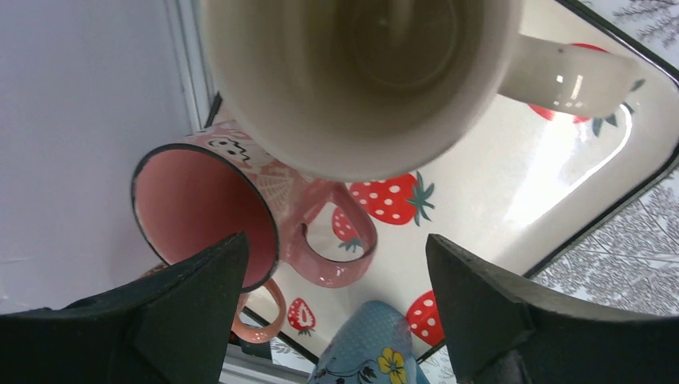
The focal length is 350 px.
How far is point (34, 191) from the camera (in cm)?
22.3
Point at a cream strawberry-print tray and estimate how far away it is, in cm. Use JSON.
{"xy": [543, 166], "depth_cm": 22.2}
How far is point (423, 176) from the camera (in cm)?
25.0
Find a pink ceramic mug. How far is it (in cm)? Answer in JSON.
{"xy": [215, 190], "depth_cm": 22.1}
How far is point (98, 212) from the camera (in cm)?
26.8
